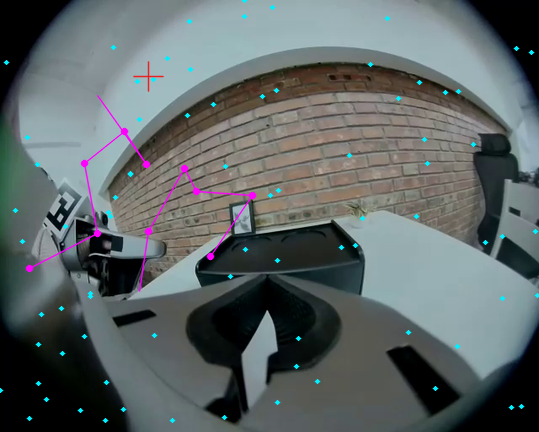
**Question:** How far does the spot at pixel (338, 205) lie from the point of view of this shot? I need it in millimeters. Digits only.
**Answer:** 479

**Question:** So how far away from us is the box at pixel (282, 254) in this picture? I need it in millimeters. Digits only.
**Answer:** 188

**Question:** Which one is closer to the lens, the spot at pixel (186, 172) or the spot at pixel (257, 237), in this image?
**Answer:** spot at pixel (257, 237)

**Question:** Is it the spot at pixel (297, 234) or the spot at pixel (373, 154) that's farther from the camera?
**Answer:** spot at pixel (373, 154)

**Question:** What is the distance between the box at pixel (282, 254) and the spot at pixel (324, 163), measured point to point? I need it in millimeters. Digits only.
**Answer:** 421

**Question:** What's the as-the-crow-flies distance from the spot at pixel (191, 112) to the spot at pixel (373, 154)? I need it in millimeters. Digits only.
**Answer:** 901

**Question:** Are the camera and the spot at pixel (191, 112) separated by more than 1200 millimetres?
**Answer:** no

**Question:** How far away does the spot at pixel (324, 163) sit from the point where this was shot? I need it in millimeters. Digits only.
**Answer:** 458

